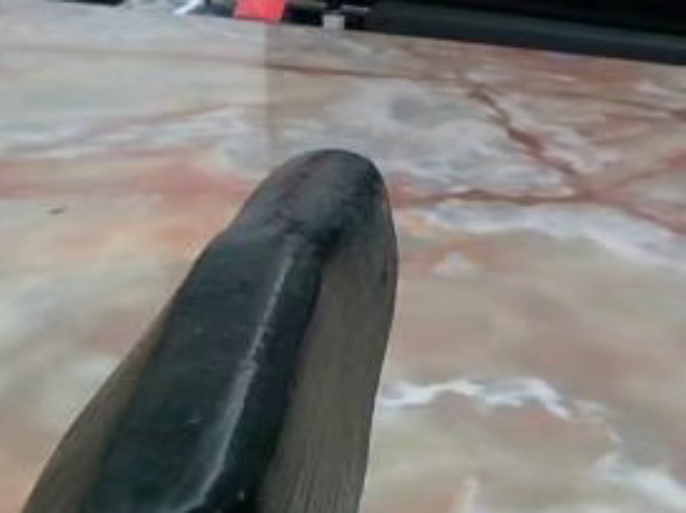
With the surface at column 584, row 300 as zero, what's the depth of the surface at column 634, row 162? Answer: 16.3 cm.
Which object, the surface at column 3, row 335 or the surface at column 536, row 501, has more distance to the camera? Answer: The surface at column 3, row 335.
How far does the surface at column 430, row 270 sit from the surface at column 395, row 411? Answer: 10.5 cm.
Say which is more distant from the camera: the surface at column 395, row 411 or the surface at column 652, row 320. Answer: The surface at column 652, row 320.
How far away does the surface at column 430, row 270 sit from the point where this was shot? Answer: 43.2 cm.
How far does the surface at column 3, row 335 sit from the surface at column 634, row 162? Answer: 34.9 cm.
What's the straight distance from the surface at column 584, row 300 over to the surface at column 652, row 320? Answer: 2.9 cm.
